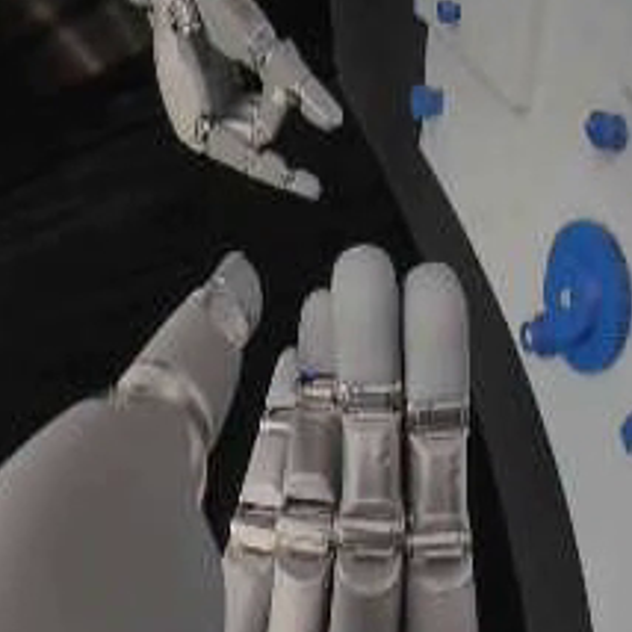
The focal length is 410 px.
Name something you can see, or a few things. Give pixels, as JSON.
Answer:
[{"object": "disc", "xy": [577, 296]}]

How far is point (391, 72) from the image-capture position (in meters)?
0.49

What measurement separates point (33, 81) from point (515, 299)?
150.9 cm

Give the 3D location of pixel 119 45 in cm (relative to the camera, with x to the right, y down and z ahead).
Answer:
(-57.8, -75.6, 117.0)

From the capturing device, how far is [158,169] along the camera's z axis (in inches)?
46.71

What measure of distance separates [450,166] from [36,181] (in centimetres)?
148.0

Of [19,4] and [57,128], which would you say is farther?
[57,128]

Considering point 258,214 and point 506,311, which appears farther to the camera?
point 258,214

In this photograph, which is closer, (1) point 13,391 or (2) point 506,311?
(2) point 506,311

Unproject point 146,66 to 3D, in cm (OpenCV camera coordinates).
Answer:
(-50.7, -69.8, 122.3)

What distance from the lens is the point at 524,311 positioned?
28.2 cm

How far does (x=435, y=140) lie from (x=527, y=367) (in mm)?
202

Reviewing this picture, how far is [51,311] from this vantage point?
880 mm

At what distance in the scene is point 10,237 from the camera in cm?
109.5

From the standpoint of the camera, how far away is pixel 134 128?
1.34 m

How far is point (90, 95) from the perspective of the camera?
1.23 metres

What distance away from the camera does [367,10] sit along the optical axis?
1.694 feet

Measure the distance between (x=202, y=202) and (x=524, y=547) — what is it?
0.99 m
